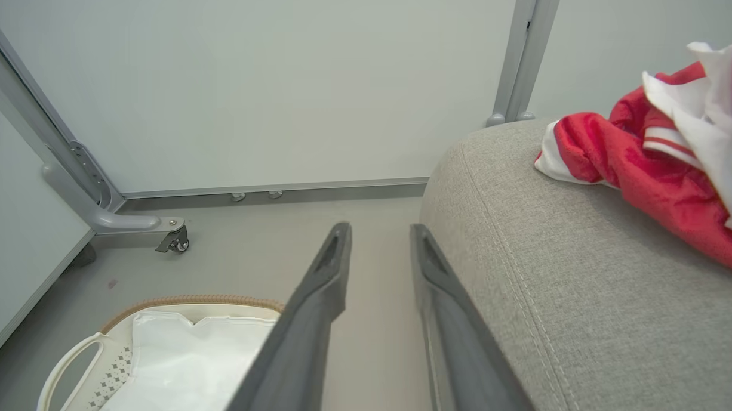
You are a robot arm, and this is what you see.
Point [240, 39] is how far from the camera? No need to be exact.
531 millimetres.
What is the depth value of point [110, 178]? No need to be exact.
730 millimetres.
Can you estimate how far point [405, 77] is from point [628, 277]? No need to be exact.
505 millimetres.
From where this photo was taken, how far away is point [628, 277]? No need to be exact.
184 millimetres.
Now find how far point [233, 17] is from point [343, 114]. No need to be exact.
260 millimetres.
